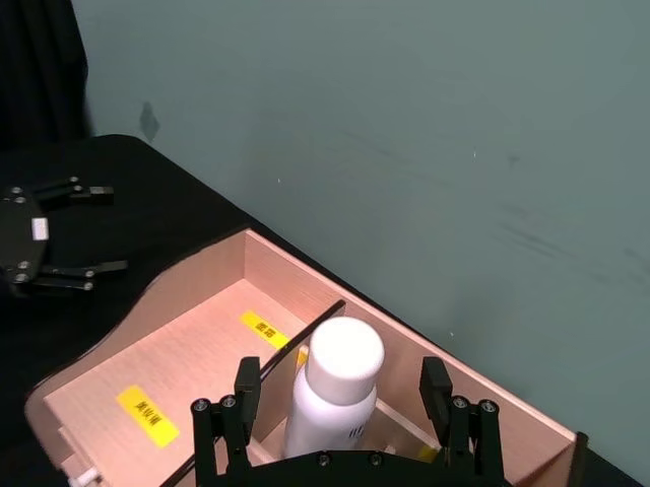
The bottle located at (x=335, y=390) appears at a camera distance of 7 inches.
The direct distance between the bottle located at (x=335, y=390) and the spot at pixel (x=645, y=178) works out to 11 inches.
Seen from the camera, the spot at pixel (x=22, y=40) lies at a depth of 28 inches.
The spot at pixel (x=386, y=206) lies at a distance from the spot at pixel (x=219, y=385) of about 10 inches.
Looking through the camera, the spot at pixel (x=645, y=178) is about 11 inches away.
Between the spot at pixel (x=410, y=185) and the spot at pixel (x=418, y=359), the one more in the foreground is the spot at pixel (x=418, y=359).
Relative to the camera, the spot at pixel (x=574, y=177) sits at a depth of 12 inches.
